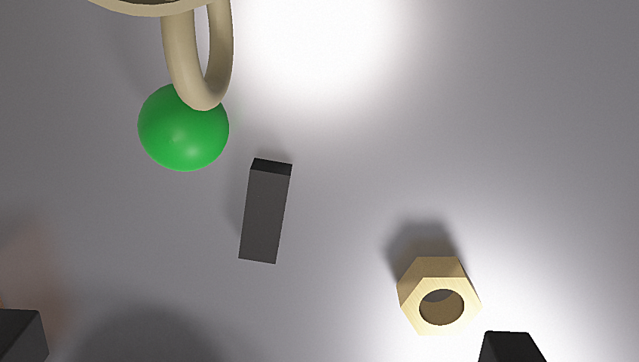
**Quick one: depth of the ball seen at [181, 131]? Use a full sentence.**
The camera is separated from the ball seen at [181, 131] by 209 millimeters.

**How far away does the spot at pixel [485, 274] sit from the point where this was shot? Use a full sentence.**
The spot at pixel [485, 274] has a depth from the camera of 282 millimeters.

**distance camera the spot at pixel [576, 333]
Use a full sentence.**
The distance from the camera to the spot at pixel [576, 333] is 298 millimeters.

**What distance is the nut seen at [445, 310] from the camera at? Use a full sentence.**
The distance from the camera to the nut seen at [445, 310] is 282 millimeters.

**Is the separation between the block seen at [264, 210] and the camera under 400 millimeters?**
Yep.

**How far from the camera would you say the spot at pixel [508, 131] is? Use a full sentence.**
The spot at pixel [508, 131] has a depth from the camera of 248 millimeters.

**distance the block seen at [264, 210] and the spot at pixel [138, 313]
Use a full sentence.**
A straight line from the block seen at [264, 210] to the spot at pixel [138, 313] would be 114 millimeters long.

